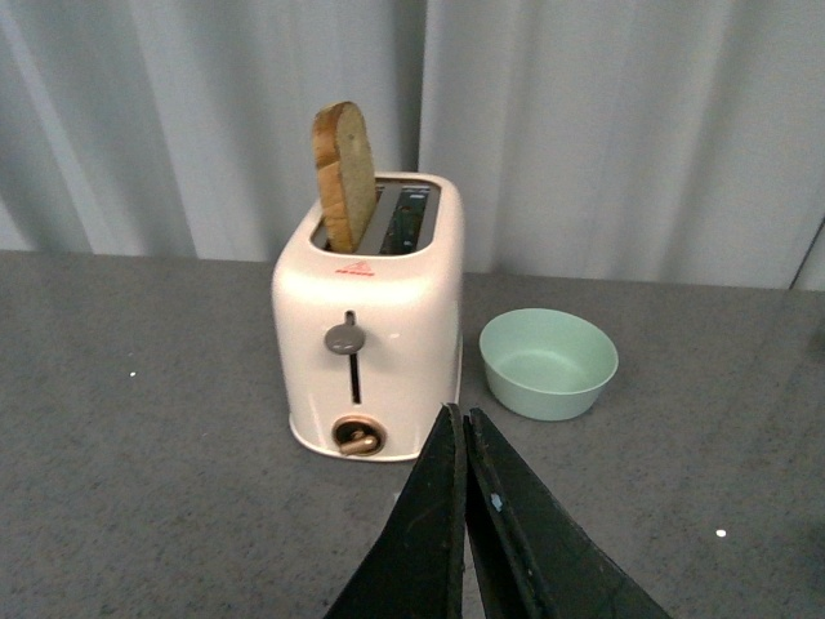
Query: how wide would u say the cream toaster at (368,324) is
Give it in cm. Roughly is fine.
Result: 12 centimetres
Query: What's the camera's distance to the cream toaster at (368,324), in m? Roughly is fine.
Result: 0.31 metres
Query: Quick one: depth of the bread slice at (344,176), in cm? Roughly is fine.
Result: 35 centimetres
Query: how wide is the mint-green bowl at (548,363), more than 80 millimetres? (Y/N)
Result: Y
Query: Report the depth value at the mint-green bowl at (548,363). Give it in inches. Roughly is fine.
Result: 20 inches
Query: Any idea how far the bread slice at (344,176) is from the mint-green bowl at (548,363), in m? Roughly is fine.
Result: 0.28 metres
